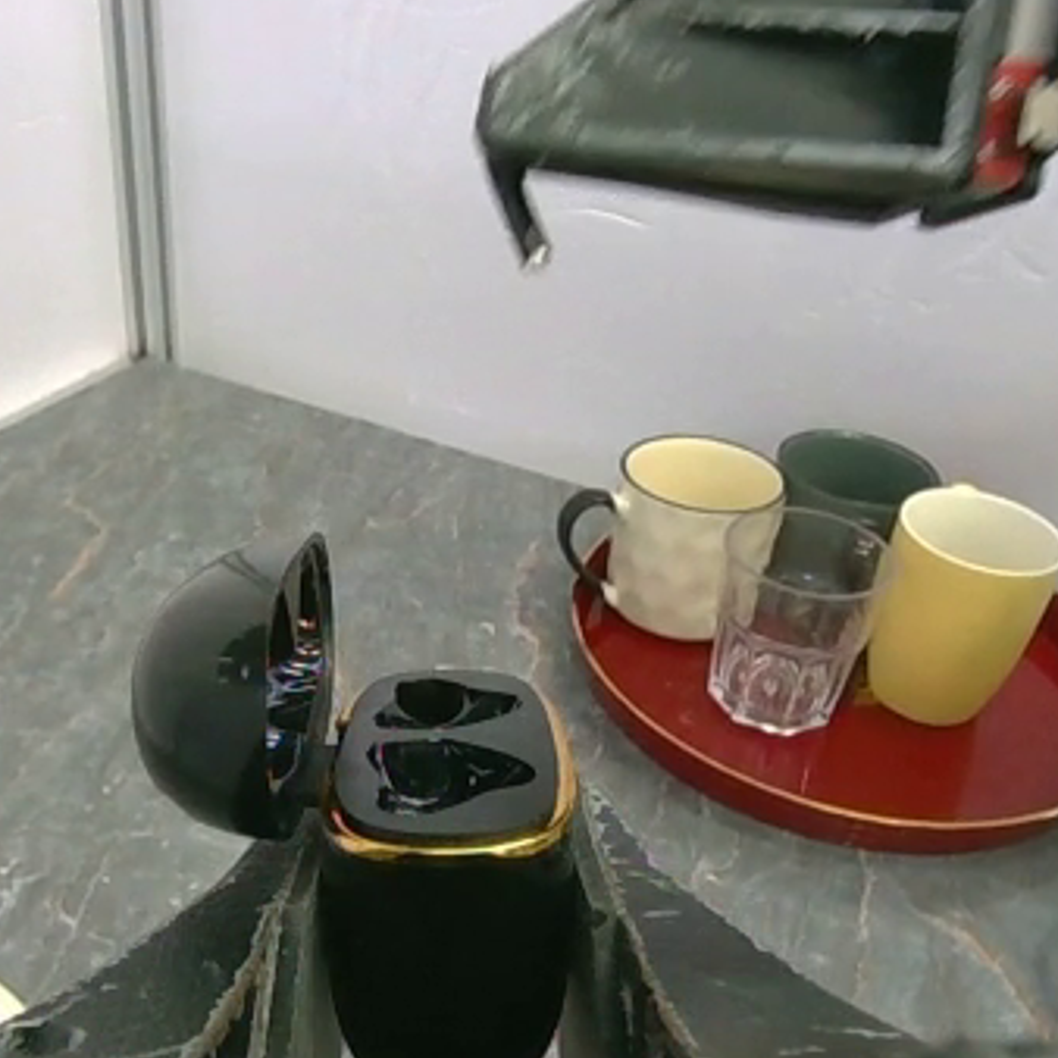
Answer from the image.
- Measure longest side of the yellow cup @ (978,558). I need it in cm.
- 12.0 cm.
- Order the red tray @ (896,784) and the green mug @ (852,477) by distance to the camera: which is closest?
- The red tray.
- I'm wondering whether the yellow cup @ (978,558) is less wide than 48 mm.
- No.
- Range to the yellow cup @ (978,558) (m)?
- 0.617 m.
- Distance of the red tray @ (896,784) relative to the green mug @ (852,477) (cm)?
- 18.8 cm.
